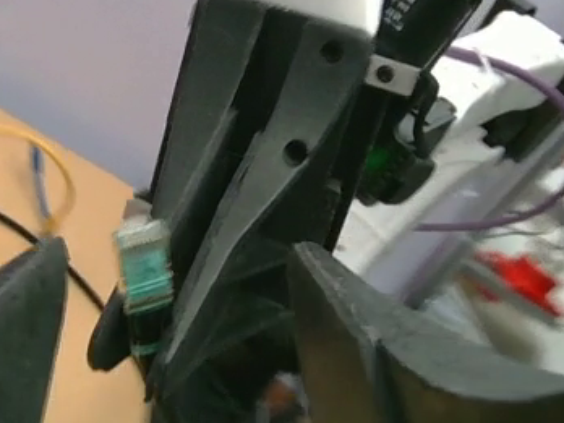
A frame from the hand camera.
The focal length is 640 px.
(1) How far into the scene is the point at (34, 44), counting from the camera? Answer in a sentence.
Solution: It's about 75.1 cm away.
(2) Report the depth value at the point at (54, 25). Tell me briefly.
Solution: 74.3 cm or so.
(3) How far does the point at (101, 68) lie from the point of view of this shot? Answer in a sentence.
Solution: That's 77.4 cm.
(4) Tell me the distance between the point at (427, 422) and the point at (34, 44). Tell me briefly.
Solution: roughly 78.5 cm
